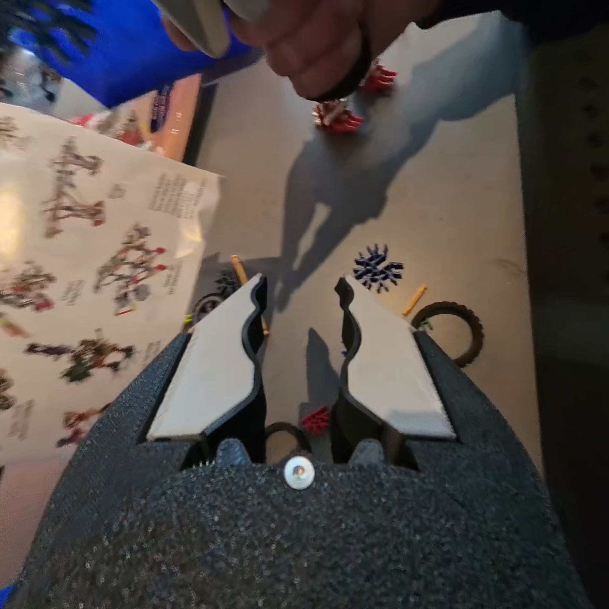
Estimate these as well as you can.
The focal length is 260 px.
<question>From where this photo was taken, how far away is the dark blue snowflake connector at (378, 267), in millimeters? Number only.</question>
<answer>206</answer>
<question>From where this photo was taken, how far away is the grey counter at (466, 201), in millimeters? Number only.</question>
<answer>197</answer>
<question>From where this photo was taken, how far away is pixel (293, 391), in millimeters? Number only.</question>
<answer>210</answer>
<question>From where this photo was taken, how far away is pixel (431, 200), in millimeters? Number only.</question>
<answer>206</answer>
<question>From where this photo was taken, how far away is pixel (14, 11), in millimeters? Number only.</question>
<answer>77</answer>
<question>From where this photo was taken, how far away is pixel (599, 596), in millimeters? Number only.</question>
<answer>119</answer>
